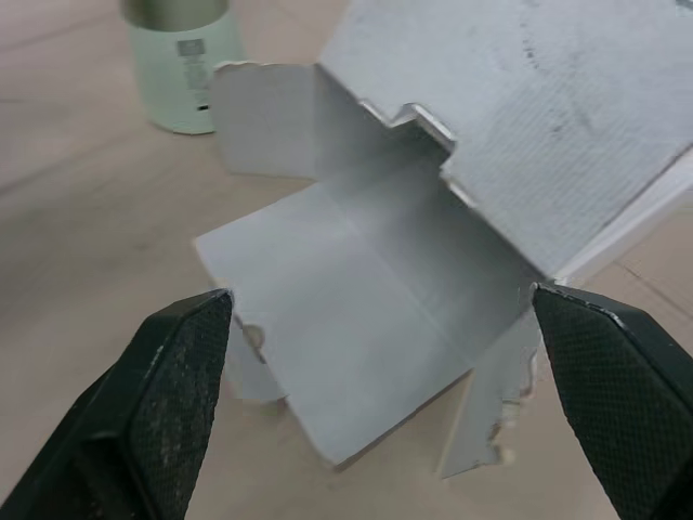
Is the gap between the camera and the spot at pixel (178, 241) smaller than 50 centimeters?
Yes.
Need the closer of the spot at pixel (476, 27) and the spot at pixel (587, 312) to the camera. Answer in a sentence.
Of the two, the spot at pixel (476, 27) and the spot at pixel (587, 312), the one nearest the camera is the spot at pixel (587, 312).
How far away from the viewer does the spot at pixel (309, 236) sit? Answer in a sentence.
Looking through the camera, the spot at pixel (309, 236) is about 24.3 centimeters away.
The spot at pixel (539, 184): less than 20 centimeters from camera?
Yes.
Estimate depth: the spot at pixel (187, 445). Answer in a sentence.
Along the camera's viewing axis, the spot at pixel (187, 445) is 7.2 centimeters out.
